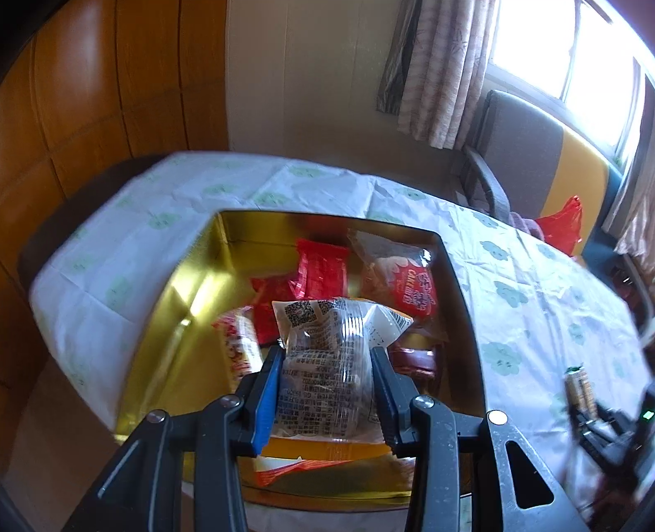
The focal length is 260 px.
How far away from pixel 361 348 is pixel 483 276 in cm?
31.7

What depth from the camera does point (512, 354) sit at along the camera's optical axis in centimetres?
23.7

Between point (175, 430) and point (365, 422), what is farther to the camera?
point (365, 422)

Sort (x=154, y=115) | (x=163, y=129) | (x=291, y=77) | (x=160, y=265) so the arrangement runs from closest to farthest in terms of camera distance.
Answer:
1. (x=160, y=265)
2. (x=154, y=115)
3. (x=163, y=129)
4. (x=291, y=77)

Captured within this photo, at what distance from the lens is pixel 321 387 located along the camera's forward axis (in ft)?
0.302

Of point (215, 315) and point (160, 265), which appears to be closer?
point (215, 315)

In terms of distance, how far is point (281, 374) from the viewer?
9.7cm

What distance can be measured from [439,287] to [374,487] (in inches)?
8.18

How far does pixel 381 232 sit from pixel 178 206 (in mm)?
342

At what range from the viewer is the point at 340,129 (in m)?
1.275

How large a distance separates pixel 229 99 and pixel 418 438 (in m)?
1.821

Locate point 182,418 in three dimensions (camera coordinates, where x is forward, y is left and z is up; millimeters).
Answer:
(65, 50, -51)

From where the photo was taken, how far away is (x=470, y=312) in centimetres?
27.8

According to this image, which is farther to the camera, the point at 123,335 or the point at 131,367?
the point at 123,335

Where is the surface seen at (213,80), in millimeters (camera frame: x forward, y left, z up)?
(1113, 674, 1140)

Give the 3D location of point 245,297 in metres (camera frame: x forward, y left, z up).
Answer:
(0.263, 0.088, -0.033)

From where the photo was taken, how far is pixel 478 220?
43.4 cm

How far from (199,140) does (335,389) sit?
1.610m

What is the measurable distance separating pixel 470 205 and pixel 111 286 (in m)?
1.193

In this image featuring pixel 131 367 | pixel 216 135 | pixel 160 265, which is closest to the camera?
pixel 131 367

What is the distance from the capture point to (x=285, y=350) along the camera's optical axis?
10.9 cm

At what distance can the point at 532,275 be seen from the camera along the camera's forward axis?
0.346 metres

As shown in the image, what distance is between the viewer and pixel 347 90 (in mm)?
1107
